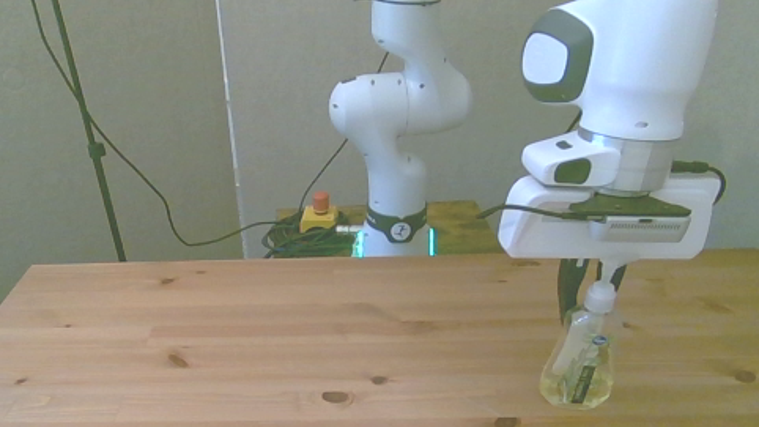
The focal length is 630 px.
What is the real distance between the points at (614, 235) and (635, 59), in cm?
16.7
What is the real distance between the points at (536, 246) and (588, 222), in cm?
5.2
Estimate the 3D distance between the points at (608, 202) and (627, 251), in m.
0.059
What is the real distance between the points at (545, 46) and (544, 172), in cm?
12.9
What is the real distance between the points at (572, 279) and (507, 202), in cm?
10.7
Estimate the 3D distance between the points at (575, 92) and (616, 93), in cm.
4.5
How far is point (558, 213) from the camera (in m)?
0.603
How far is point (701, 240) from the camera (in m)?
0.615
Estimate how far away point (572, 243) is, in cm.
61.5
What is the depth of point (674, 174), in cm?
59.8
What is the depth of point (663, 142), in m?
0.543
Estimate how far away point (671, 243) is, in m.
0.616
